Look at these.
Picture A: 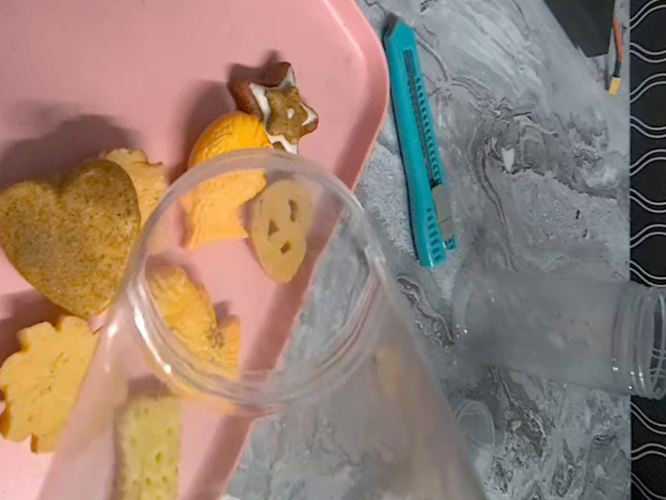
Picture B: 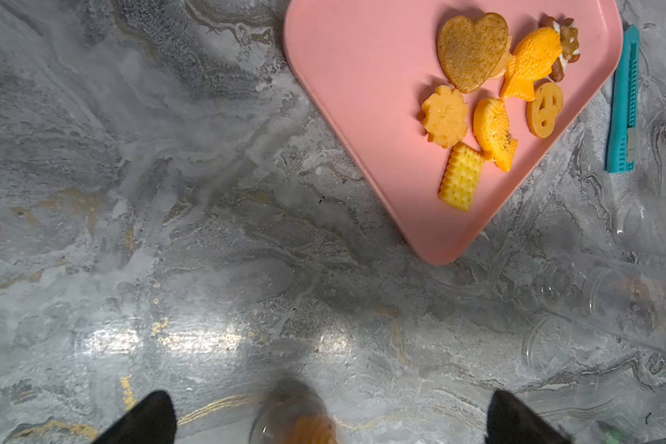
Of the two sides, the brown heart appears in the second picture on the right.
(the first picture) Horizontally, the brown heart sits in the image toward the left.
